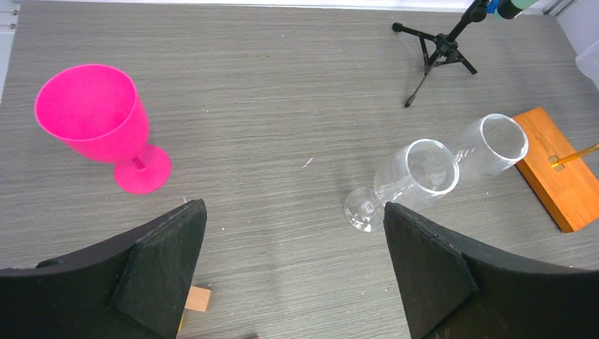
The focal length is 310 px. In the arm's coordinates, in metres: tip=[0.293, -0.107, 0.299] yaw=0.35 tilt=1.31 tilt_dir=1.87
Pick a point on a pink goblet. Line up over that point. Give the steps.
Pink goblet: pixel (90, 112)
Where the gripper would land: (259, 272)
Gap right in the image ~ -0.197 m
Gap up in the image ~ 0.149 m
Image right, in the arm's axes = (cos(yaw), sin(yaw)) = (cos(0.35), sin(0.35)) = (0.939, 0.343)
Image up, in the arm's axes = (-sin(yaw), cos(yaw)) = (-0.343, 0.939)
Move = gap right * image right + gap up * image up = -0.197 * (0.939, 0.343) + 0.149 * (-0.343, 0.939) = (-0.236, 0.072) m
New position = tip + move = (0.293, -0.107) + (-0.236, 0.072) = (0.057, -0.035) m
Length of the move = sqrt((-0.236)**2 + 0.072**2) = 0.247 m
Lined up already (within 0.02 m)? 0.247 >= 0.02, so no
